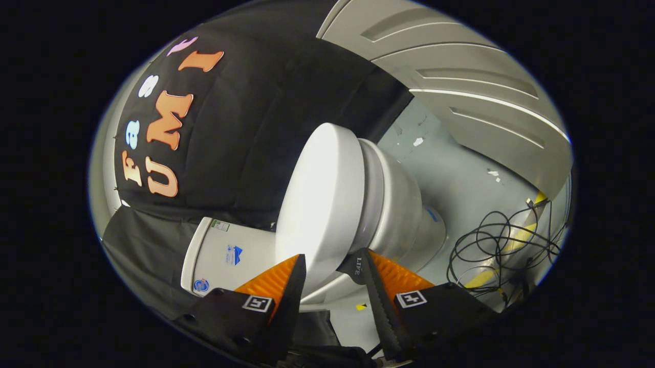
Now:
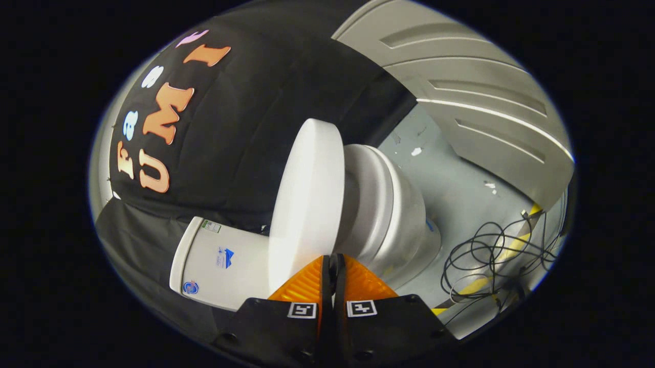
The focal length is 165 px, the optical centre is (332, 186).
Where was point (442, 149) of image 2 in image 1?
[444, 138]
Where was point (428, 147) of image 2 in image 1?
[429, 137]
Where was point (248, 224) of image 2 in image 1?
[258, 221]
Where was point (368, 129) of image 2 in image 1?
[369, 121]
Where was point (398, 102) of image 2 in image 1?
[397, 93]
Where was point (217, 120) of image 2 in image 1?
[219, 123]
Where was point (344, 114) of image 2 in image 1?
[344, 108]
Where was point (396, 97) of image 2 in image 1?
[395, 88]
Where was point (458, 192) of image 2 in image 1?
[461, 181]
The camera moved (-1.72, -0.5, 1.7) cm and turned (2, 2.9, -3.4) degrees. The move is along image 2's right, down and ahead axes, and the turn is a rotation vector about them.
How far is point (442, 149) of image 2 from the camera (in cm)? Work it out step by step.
In image 1: (444, 138)
Lens distortion: too large to triangulate
Depth by eye ≈ 70.5 cm
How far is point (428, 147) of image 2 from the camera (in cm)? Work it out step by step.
In image 1: (429, 137)
Lens distortion: too large to triangulate
Depth by eye ≈ 80.1 cm
